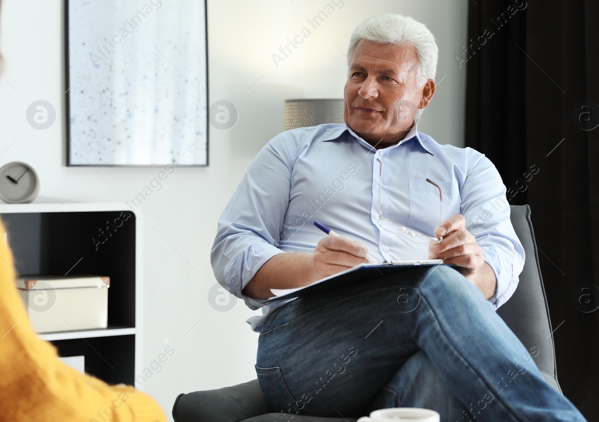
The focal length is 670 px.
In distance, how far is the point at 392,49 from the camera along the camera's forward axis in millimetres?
1736

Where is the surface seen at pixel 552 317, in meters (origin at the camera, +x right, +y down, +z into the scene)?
(0.97, 0.41, 2.57)

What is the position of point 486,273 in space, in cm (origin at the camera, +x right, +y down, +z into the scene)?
(39, 13, 141)

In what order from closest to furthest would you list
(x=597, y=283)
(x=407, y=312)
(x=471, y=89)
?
(x=407, y=312)
(x=597, y=283)
(x=471, y=89)

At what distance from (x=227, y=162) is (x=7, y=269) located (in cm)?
218

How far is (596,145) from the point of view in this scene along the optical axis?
7.85 ft

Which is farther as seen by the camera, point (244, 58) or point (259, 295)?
point (244, 58)

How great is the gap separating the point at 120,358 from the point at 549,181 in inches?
68.3

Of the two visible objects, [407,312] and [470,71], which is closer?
[407,312]

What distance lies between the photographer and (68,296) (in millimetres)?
2066

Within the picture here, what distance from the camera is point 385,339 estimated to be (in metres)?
1.14

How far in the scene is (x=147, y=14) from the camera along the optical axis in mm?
2571

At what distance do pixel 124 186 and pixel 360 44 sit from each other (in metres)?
1.20

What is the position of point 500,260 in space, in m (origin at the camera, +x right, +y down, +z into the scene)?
(0.44, 0.11, 1.45)

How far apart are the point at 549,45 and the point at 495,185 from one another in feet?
4.15

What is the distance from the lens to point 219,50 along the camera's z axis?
8.89ft

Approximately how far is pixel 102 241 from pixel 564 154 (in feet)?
5.70

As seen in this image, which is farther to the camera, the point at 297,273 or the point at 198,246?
the point at 198,246

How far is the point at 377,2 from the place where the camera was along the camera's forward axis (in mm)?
2999

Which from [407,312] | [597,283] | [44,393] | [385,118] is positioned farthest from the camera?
[597,283]

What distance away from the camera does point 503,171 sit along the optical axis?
9.59ft

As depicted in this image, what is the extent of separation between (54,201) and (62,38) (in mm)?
590

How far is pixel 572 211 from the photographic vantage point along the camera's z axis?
2521 millimetres
